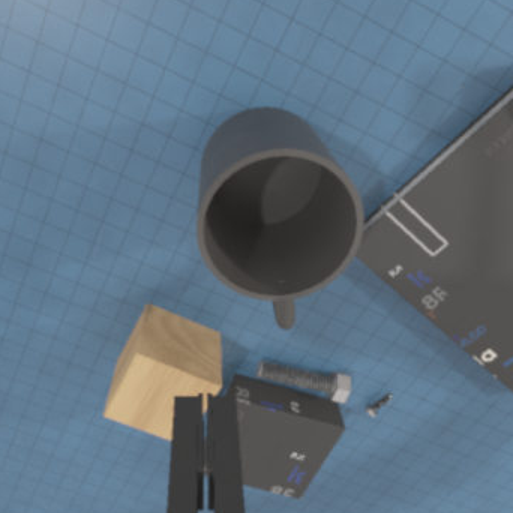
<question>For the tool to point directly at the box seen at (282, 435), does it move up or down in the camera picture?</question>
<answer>down</answer>
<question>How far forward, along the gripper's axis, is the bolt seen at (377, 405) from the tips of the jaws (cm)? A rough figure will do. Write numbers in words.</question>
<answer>sixteen centimetres</answer>
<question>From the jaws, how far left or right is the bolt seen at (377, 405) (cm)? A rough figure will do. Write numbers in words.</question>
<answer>thirteen centimetres to the right</answer>
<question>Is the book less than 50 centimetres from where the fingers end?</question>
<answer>yes</answer>
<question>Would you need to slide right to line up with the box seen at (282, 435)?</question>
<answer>yes</answer>
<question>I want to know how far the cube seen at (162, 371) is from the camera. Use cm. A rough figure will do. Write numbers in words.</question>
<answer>twenty-nine centimetres</answer>
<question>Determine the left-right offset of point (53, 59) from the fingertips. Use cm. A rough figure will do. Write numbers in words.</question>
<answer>eight centimetres to the left</answer>
